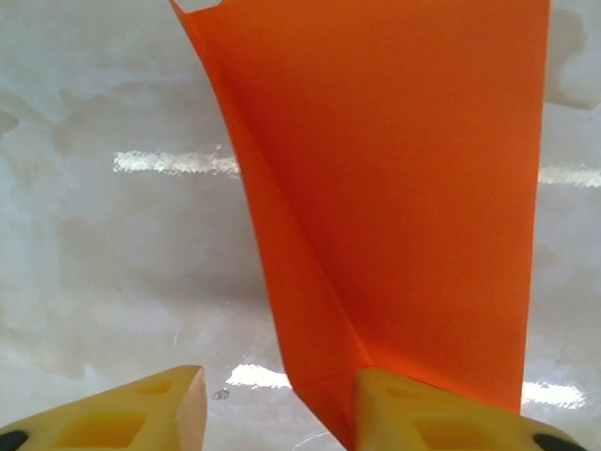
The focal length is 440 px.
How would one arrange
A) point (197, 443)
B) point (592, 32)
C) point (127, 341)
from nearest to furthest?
point (197, 443)
point (592, 32)
point (127, 341)

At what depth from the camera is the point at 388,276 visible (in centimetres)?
12.4

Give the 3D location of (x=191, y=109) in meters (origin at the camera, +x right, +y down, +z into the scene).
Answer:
(-0.032, -0.033, 0.126)

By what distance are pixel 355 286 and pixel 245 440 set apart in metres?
0.065

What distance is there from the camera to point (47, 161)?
0.131 meters

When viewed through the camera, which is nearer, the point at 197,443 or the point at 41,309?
the point at 197,443

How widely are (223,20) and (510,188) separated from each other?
0.296ft

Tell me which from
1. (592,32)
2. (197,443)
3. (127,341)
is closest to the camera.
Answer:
(197,443)

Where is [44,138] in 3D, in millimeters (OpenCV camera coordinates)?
(-79, -27, 130)

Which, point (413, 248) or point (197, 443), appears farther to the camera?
point (413, 248)

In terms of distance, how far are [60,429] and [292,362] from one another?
0.240 ft

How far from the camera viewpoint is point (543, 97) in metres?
0.119

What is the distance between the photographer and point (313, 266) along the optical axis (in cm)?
12.5

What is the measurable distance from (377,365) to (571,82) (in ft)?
0.304

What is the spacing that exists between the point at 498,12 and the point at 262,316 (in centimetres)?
10.5

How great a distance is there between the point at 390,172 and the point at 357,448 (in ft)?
0.223

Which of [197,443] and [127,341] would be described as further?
[127,341]

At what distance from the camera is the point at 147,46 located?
12.4cm

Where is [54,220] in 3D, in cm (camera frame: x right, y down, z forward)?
(-7.8, -0.2, 13.4)

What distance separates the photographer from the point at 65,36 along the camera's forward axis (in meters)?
0.125

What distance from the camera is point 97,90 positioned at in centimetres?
12.7

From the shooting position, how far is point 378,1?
0.114 meters

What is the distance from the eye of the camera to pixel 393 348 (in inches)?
4.99
